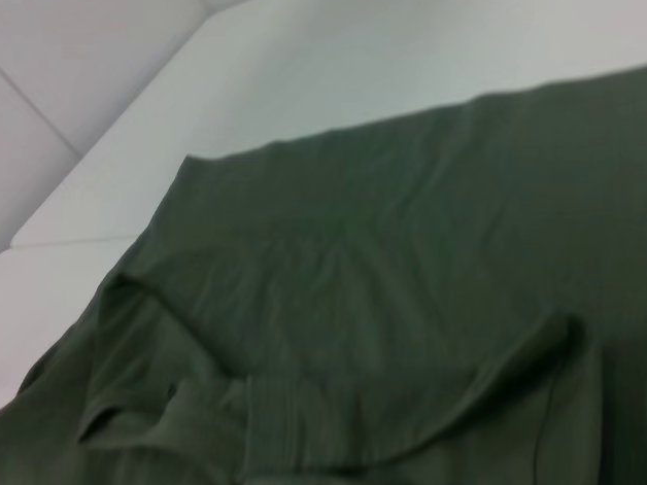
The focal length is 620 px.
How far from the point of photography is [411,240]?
436 mm

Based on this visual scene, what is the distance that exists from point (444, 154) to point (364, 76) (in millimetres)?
224

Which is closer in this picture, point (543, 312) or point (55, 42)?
point (543, 312)

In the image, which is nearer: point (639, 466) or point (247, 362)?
point (639, 466)

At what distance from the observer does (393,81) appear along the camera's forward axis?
0.639 meters

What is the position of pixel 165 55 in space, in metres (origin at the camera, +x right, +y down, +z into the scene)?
(-0.285, -0.339, 1.139)

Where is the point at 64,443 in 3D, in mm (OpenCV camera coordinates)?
(-191, 148, 466)

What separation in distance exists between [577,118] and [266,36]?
62.9 cm

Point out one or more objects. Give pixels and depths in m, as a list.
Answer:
- shirt [407,252]: 0.428 m

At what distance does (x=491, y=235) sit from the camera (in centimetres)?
40.1

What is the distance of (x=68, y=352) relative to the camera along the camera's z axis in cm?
55.9

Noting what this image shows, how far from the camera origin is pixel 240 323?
0.462 metres

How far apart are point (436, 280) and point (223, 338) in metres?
0.166

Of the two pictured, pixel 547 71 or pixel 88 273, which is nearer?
pixel 547 71

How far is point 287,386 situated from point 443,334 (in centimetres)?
10.3

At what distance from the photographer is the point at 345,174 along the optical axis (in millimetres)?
548

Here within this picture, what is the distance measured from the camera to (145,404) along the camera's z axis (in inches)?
17.77

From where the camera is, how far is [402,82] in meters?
0.627
